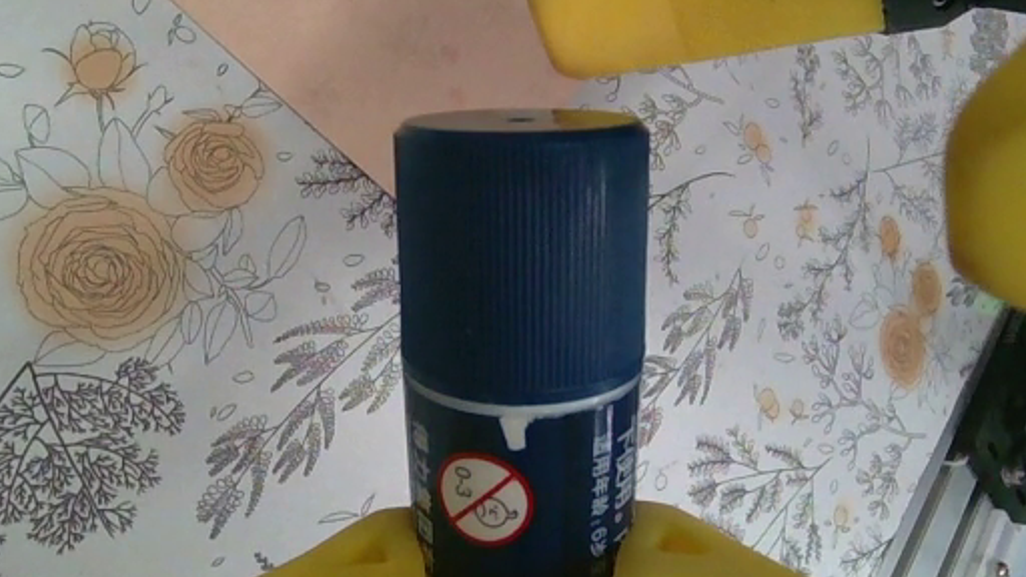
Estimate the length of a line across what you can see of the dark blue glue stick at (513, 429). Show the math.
Actual size ≈ 2.3 cm
Edges: (409, 429), (636, 429)
Apparent size = 636 - 409 = 227 px
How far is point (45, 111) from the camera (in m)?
0.199
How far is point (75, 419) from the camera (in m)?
0.194
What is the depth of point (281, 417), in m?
0.221
